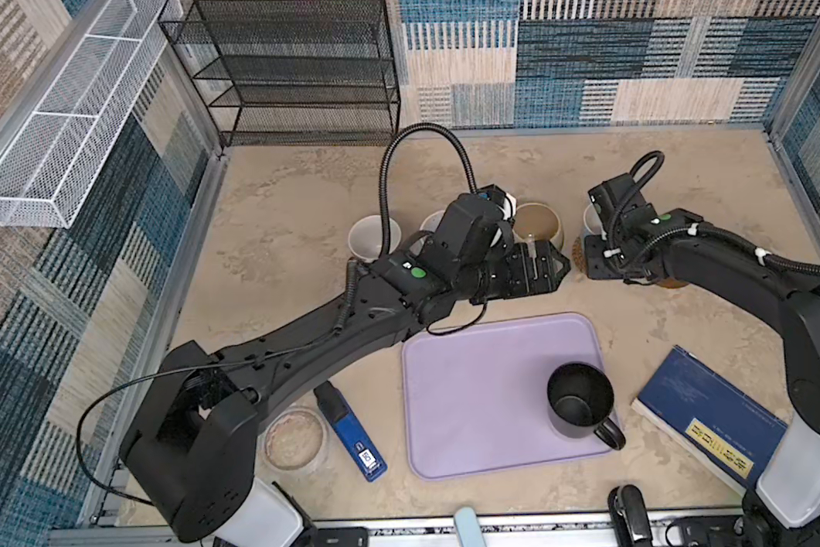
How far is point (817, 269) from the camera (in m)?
0.538
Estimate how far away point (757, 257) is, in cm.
56.6
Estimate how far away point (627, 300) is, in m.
0.989
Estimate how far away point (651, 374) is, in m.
0.896
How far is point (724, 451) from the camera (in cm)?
81.3
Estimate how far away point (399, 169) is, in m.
1.174
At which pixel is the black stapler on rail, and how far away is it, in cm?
(625, 502), 74.3 cm
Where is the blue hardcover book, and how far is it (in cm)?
(693, 406), 85.9 cm
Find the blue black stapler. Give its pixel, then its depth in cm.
(366, 447), 79.9 cm
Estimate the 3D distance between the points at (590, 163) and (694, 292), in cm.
32.8
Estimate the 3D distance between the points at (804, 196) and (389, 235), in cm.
89.7
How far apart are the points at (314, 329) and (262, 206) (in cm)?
67.0
